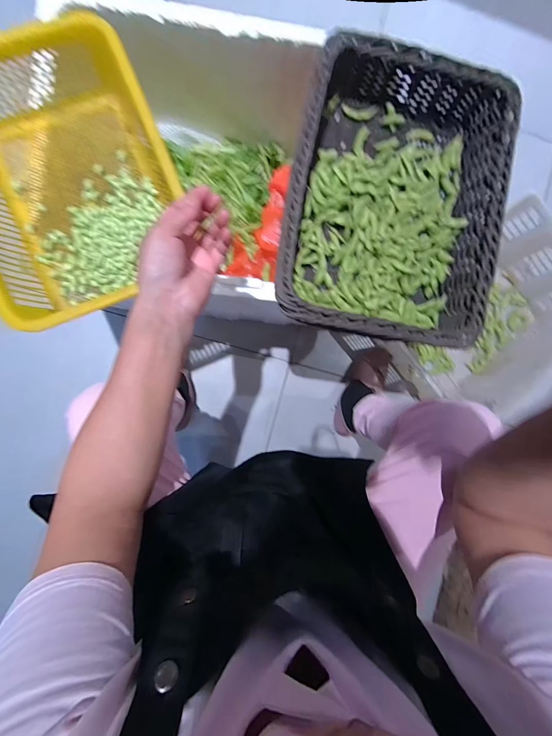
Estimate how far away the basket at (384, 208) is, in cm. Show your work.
Endpoints: (421, 46), (366, 336)
Actual span: about 44.0 cm
Span in the image = sqrt((421 - 366)^2 + (336 - 46)^2) = 295 px
Focal length: about 310 px
Distance = focal length * actual span / span in the image = 310 * 44.0 / 295 = 46.2 cm
